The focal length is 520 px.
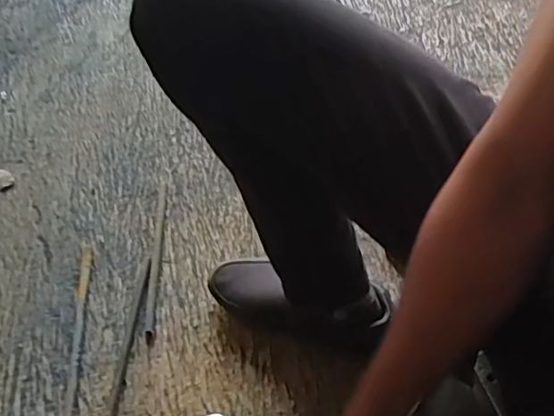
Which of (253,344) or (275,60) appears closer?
(275,60)

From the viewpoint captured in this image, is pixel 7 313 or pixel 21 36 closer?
pixel 7 313

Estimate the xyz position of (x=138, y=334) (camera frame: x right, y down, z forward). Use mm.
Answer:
(-182, 173, 749)

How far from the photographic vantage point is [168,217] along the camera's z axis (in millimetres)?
840

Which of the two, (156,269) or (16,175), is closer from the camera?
(156,269)

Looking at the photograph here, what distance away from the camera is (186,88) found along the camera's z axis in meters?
0.456

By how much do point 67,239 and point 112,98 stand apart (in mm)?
284

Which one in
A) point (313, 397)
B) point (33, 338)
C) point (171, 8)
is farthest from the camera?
point (33, 338)

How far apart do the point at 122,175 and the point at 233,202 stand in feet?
0.624

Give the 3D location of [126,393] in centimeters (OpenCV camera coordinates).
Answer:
(-18.7, 23.8, 70.7)

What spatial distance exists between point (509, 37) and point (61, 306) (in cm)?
93.9

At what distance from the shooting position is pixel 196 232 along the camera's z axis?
82.2cm

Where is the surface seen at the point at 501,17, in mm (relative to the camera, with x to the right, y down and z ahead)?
(479, -408, 1038)

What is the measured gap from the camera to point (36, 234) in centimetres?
85.0

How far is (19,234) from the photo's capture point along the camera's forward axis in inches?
33.61

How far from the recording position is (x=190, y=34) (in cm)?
42.8

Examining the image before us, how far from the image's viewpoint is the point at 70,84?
3.342 feet

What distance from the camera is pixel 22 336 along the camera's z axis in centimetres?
76.7

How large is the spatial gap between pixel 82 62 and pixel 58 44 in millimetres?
75

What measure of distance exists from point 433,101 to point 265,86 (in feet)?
0.477

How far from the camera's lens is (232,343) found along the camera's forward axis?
0.727 metres

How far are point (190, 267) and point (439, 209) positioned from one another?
518 mm

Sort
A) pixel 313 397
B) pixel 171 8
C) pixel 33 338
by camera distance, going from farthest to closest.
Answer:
1. pixel 33 338
2. pixel 313 397
3. pixel 171 8
